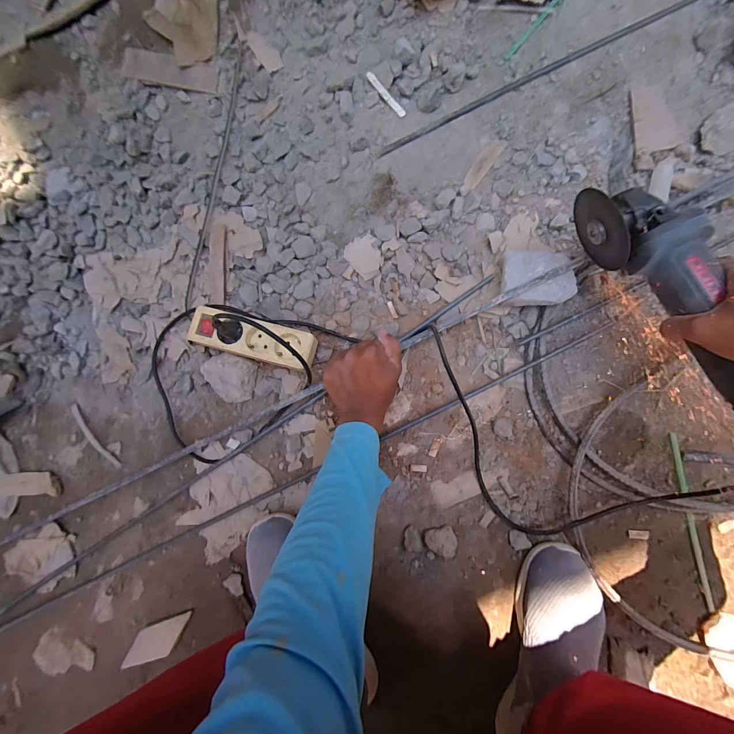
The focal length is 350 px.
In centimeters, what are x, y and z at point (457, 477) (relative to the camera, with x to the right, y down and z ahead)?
(13.1, 15.9, 50.3)

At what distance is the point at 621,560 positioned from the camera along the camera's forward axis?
1.556ft

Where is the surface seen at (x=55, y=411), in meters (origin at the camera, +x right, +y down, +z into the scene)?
(-0.506, 0.073, 0.567)

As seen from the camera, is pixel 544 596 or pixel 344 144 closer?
pixel 544 596

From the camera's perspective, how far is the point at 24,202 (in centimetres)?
57.0

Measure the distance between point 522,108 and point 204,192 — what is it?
19.92 inches

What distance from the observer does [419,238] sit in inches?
20.86

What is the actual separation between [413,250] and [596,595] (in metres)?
0.527

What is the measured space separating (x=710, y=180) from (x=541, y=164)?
0.777 feet

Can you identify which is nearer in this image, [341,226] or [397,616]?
[397,616]

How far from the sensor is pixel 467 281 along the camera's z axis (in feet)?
1.721

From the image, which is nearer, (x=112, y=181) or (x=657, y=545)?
(x=657, y=545)

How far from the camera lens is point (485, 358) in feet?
1.696

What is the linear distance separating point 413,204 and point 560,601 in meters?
0.580

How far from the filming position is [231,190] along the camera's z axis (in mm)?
543

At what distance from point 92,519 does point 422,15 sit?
936 millimetres

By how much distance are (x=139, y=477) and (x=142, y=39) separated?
0.676 metres

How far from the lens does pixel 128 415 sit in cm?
56.4

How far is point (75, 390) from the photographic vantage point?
569 mm

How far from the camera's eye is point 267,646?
0.226m

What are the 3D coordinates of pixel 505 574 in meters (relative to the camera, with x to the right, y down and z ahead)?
(0.194, 0.289, 0.488)
